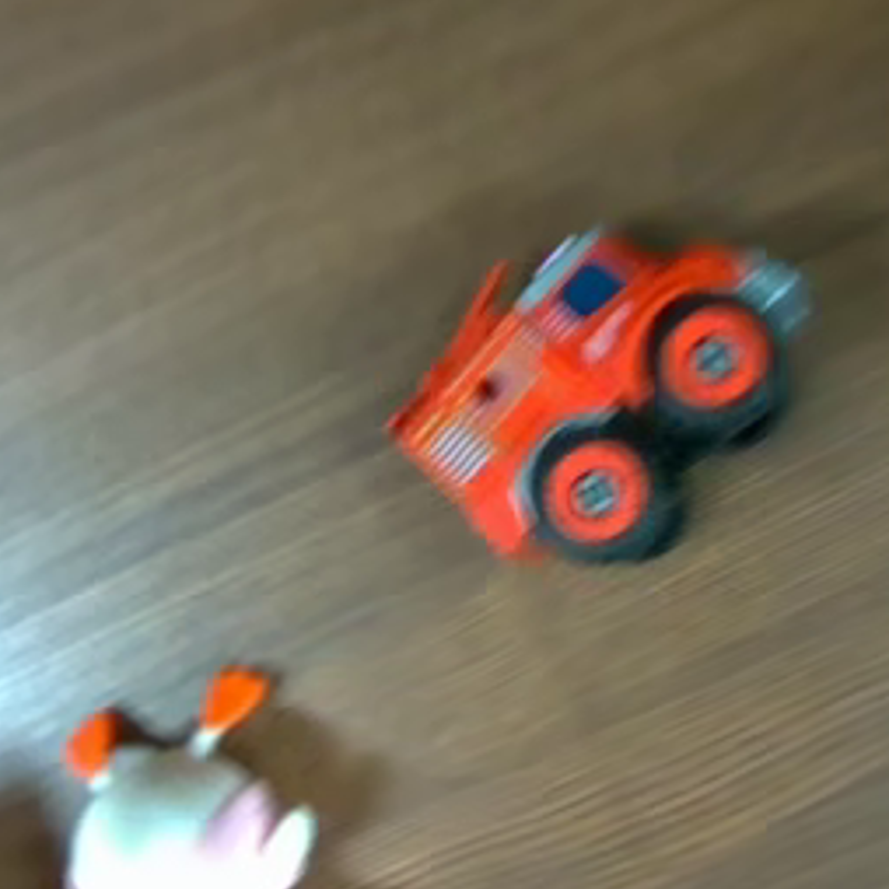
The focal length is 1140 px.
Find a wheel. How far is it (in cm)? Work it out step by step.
Position in the image: (600, 484)
Edges: (530, 493), (677, 493)
Apparent size = 677 − 530 = 147 px
True size ≈ 3.7 cm
Depth = focal length × true size / apparent size = 1140 × 3.7 / 147 = 28.7 cm
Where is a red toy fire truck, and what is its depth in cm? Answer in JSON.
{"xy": [600, 379], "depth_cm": 28.6}
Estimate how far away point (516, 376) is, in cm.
29.4
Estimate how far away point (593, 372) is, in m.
0.287
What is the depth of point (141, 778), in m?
0.303
